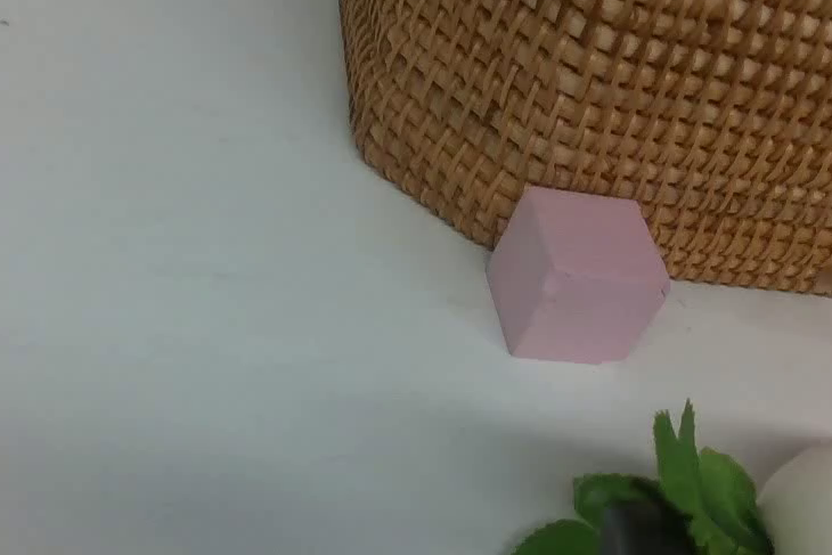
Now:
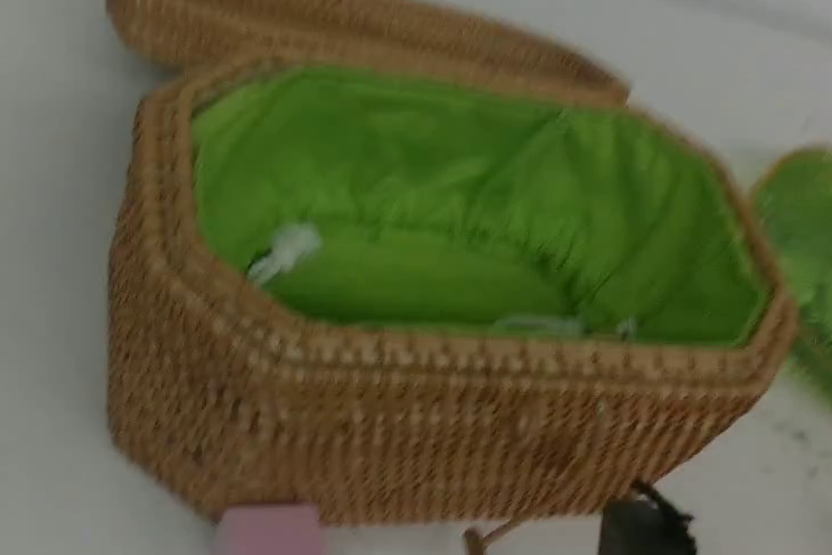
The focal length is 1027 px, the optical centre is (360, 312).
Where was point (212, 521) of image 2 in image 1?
[492, 237]
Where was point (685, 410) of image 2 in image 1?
out of view
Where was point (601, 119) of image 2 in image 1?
out of view
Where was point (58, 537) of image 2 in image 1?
[298, 233]
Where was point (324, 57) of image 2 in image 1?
out of view
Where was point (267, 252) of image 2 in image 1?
out of view
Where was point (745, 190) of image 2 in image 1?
out of view
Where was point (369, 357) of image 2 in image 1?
out of view
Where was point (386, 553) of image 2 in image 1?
[705, 311]
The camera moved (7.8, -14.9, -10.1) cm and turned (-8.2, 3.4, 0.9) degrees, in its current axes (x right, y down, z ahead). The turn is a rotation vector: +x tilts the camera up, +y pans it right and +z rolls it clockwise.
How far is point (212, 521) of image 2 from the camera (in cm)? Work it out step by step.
Same point in image 1: (492, 237)
Lens distortion: small
Without the rotation = (492, 237) rotated by (8.2, -3.4, -0.9) degrees = (430, 86)
Parallax in y = 86 - 521 = -435 px
Pixels from centre = 86 - 312 = -226 px
Depth = (focal length * move down - pixels from centre * move ahead) / parallax = (1027 * (-14.9) - (-226) * (-10.1)) / (-435) = (-15302.3 - 2282.6) / (-435) = -17584.9 / (-435) = 40.4 cm
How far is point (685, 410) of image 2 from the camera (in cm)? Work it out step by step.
Same point in image 1: out of view, so can't triangulate
Estimated depth ≈ 38.5 cm
